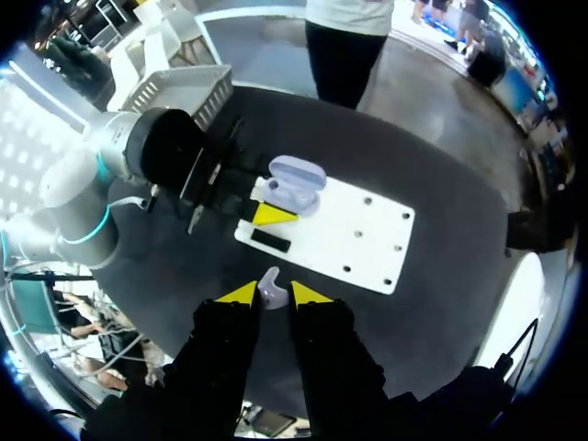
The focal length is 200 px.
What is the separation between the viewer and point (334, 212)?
0.316 metres

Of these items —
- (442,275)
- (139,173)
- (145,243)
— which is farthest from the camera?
(145,243)

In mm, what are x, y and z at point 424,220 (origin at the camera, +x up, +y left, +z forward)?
(-12, -266, 295)

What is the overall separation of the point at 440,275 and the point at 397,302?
4.27 inches

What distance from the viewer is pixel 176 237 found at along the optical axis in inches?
13.70

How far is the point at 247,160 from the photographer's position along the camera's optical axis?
181 millimetres

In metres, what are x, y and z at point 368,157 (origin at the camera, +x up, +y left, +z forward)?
(0.108, -0.164, 0.332)

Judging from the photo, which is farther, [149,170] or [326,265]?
[326,265]

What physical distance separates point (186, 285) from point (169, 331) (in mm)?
130

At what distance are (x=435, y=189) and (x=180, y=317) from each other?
57.6 cm

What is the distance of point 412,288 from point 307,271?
199 millimetres

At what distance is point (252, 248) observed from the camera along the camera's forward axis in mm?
327

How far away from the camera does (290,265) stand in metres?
0.314

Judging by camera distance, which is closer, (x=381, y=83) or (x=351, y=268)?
(x=351, y=268)

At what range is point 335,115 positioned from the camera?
1.174 ft

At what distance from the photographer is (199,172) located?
17.3cm

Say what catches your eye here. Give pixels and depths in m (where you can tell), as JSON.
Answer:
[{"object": "open case", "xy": [294, 184], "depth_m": 0.160}, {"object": "small pale earbud", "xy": [270, 288]}]

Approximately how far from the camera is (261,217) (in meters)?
0.171
